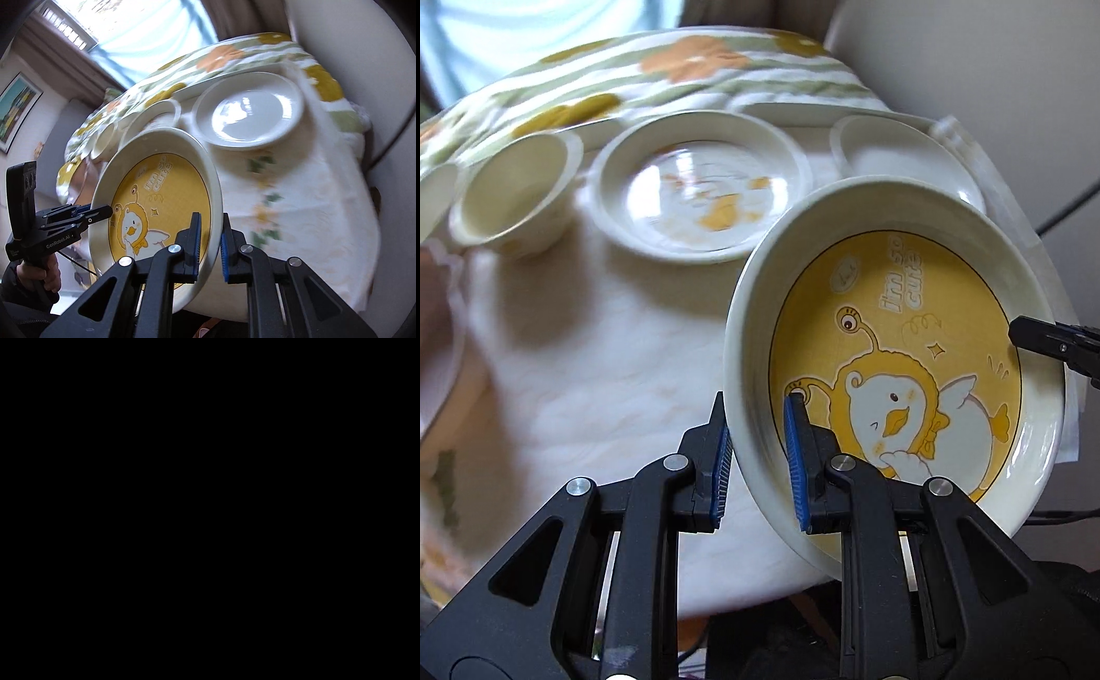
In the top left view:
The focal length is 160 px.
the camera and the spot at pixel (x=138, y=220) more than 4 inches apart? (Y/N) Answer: Y
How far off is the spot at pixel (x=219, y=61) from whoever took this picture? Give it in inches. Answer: approximately 27.3 inches
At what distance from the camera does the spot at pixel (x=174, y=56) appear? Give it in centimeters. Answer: approximately 112.2 centimeters
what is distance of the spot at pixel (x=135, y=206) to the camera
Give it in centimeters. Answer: approximately 17.8 centimeters
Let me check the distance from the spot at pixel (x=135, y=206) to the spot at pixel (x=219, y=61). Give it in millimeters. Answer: approximately 849 millimeters
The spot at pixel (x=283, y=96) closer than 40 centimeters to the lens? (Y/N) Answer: Y
